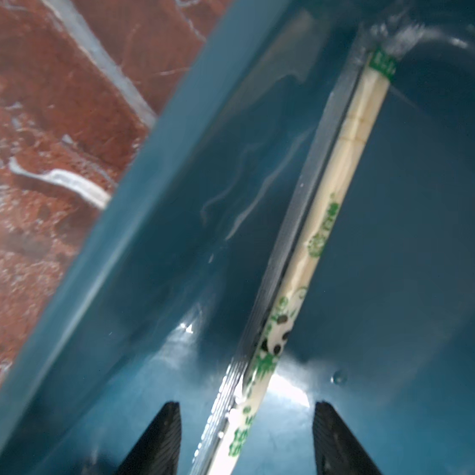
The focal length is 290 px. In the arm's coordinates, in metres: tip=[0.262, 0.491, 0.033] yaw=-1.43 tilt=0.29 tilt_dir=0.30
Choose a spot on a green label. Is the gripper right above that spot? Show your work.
Green label: at (383, 62)
Going straight down, the gripper lands at: (247, 396)
Gap right in the image: about 0.039 m
Gap up in the image: about 0.103 m
Image right, in the arm's axes = (cos(yaw), sin(yaw)) = (cos(-1.43), sin(-1.43)) = (0.140, -0.990)
Image up, in the arm's axes = (-sin(yaw), cos(yaw)) = (0.990, 0.140)
Move = gap right * image right + gap up * image up = 0.039 * (0.140, -0.990) + 0.103 * (0.990, 0.140) = (0.107, -0.024) m
New position = tip + move = (0.262, 0.491) + (0.107, -0.024) = (0.369, 0.467) m
Distance to move = sqrt(0.107^2 + (-0.024)^2) = 0.110 m
Lined up (within 0.02 m)? 0.110 >= 0.02, so no
